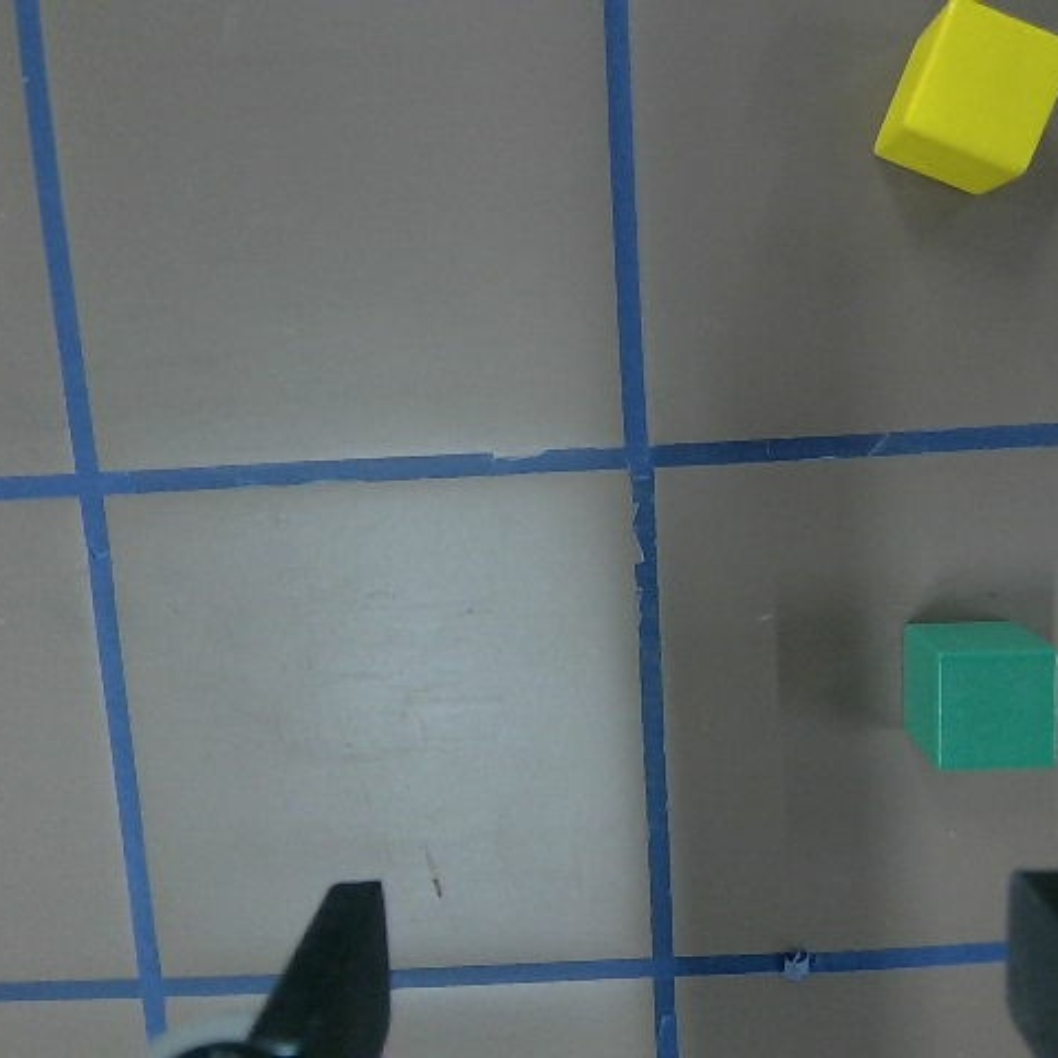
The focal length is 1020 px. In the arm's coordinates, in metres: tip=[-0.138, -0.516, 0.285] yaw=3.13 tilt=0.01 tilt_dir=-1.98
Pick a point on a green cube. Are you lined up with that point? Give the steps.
Green cube: at (979, 677)
Where the gripper would land: (641, 593)
Gap right in the image ≈ 0.131 m
Gap up in the image ≈ -0.028 m
Image right, in the arm's axes = (cos(yaw), sin(yaw)) = (cos(3.13), sin(3.13)) = (-1.000, 0.012)
Image up, in the arm's axes = (-sin(yaw), cos(yaw)) = (-0.012, -1.000)
Move = gap right * image right + gap up * image up = 0.131 * (-1.000, 0.012) + (-0.028) * (-0.012, -1.000) = (-0.131, 0.030) m
New position = tip + move = (-0.138, -0.516) + (-0.131, 0.030) = (-0.269, -0.486) m
Distance to move = sqrt((-0.131)^2 + 0.030^2) = 0.134 m
Lined up (within 0.02 m)? 0.134 >= 0.02, so no
